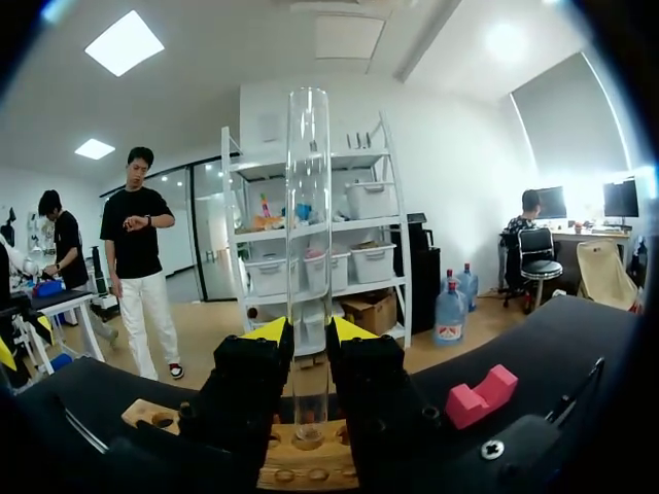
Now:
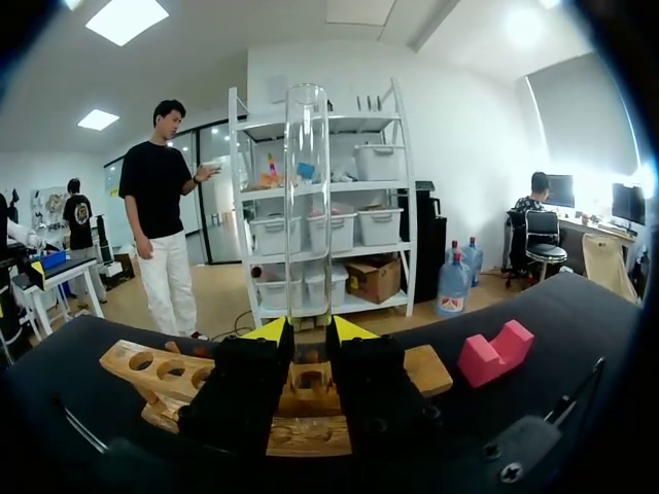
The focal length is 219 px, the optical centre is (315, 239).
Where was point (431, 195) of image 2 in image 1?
[424, 226]
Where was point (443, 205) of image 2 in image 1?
[435, 235]
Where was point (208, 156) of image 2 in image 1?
[202, 192]
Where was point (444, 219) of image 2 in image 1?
[437, 250]
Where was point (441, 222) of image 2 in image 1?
[434, 253]
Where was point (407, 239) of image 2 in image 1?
[401, 273]
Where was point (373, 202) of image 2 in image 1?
[366, 239]
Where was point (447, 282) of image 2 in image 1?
[443, 311]
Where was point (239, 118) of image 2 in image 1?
[232, 157]
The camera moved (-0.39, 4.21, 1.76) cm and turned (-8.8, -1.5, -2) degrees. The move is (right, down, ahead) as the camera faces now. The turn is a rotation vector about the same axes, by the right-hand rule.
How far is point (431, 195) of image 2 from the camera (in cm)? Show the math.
In image 1: (424, 226)
Lens distortion: too large to triangulate
Estimated depth: about 177.8 cm
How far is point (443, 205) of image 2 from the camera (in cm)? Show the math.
In image 1: (435, 235)
Lens distortion: too large to triangulate
Estimated depth: about 179.7 cm
